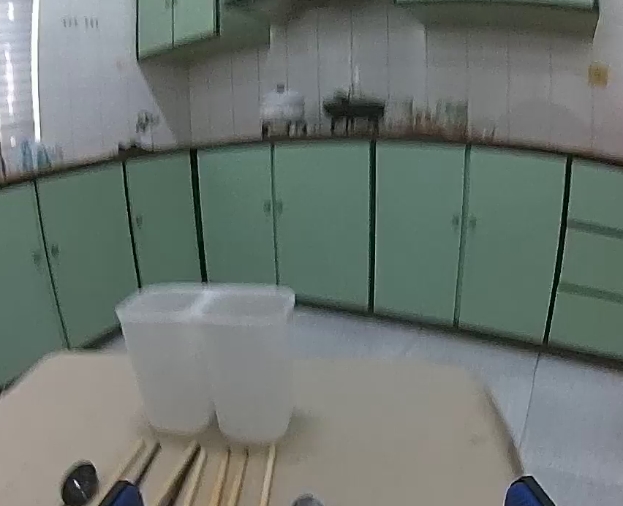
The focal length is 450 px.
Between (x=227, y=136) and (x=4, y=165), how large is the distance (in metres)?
1.364

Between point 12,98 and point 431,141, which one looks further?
point 12,98

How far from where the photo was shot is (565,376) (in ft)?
4.467

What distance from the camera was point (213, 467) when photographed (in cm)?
33.6

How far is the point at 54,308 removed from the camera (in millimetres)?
1507

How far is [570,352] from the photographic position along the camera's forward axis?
1465mm

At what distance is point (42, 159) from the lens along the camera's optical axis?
6.253 feet

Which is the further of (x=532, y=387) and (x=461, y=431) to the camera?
(x=532, y=387)

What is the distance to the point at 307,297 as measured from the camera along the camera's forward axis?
6.657ft

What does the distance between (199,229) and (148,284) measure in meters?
0.419

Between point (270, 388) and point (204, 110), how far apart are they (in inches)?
106.47

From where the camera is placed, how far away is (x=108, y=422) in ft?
1.312

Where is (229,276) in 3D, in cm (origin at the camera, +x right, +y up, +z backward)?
(-40.8, -10.9, -223.5)

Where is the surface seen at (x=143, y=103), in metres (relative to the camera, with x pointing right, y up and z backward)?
(-0.981, 0.932, -2.457)

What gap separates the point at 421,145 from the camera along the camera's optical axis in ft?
5.247

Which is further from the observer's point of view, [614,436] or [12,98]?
[12,98]

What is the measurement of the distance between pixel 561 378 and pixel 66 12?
284.0 cm

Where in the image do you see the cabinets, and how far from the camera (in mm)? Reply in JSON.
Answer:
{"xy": [324, 220], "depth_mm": 1888}

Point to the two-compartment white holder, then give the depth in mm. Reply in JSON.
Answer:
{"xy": [215, 359], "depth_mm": 349}
